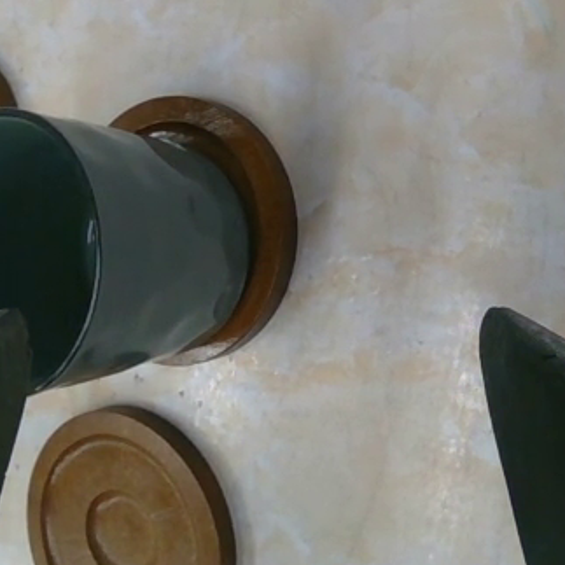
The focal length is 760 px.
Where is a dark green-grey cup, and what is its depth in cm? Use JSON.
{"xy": [34, 191], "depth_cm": 27.9}
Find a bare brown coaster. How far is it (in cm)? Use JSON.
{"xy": [126, 515], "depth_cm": 32.6}
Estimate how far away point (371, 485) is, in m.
0.275
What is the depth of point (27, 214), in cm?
28.3
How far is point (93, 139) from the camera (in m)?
0.232
